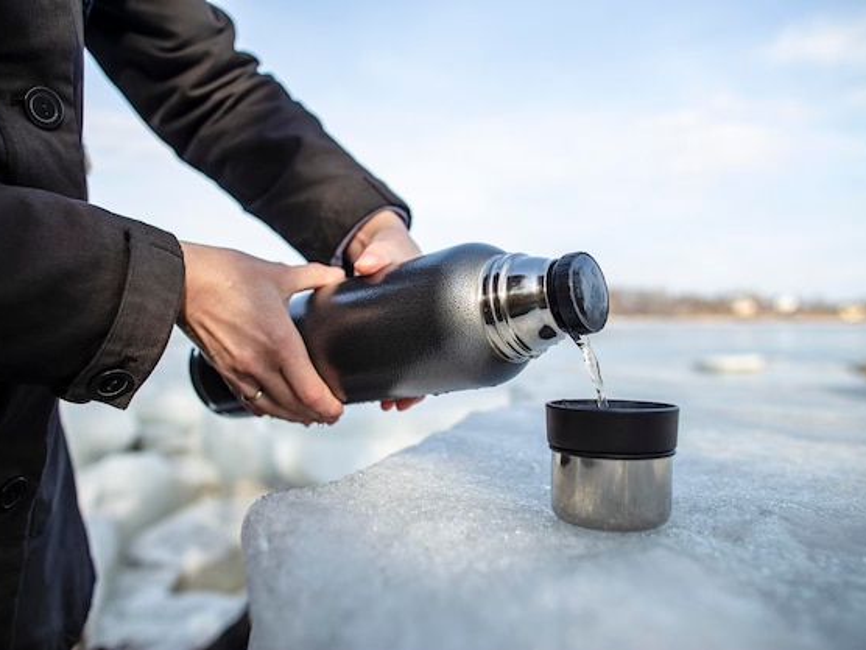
[request] I need the actual distance from the thermos spout near <541, 303> to the cup black lid near <612, 429>, not the on-screen one. No need to be exact.
[reply] Straight line: 132 millimeters.
[request] I need the actual distance from the spot at <648, 427> to the black thermos near <436, 325>, not the on-screen one. No need to be exact.
[reply] Straight line: 187 millimeters.
[request] I need the actual distance from the metal cup near <612, 462> to the spot at <193, 314>, not the on-screen one. No need to be exact.
[reply] Straight line: 314 millimeters.
[request] I need the actual distance from the spot at <28, 91> to the spot at <461, 373>, not the on-screen one. No need to be exact.
[reply] Straight line: 374 millimeters.
[request] What's the depth to the black thermos near <436, 325>? No need to be exact.
[reply] Roughly 644 millimeters.
[request] In terms of depth, which comes first from the camera: the metal cup near <612, 462> or the thermos spout near <541, 303>?
[reply] The metal cup is closer.
[request] What depth does the camera see the cup black lid near <612, 429> at? No need to be exact.
[reply] Approximately 518 millimeters.
[request] which one closer to camera, the spot at <648, 427> or the spot at <461, 373>?
[reply] The spot at <648, 427>, it seems.
